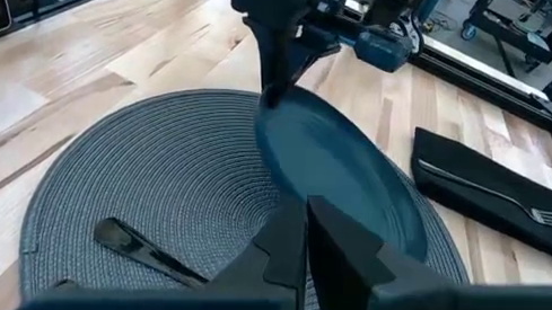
Compare the depth of pixel [408, 173] and pixel [377, 224]. Which is farther?
Options: pixel [377, 224] | pixel [408, 173]
pixel [408, 173]
Compare the depth of pixel [156, 200] and pixel [375, 127]. Which is farther?
Options: pixel [375, 127] | pixel [156, 200]
pixel [375, 127]
Compare the depth of pixel [77, 0] and pixel [166, 211]. Which is farther?
Options: pixel [77, 0] | pixel [166, 211]
pixel [77, 0]
What's the range from the camera to pixel [283, 20]?
Options: 54 cm | 13 cm | 110 cm | 26 cm
26 cm
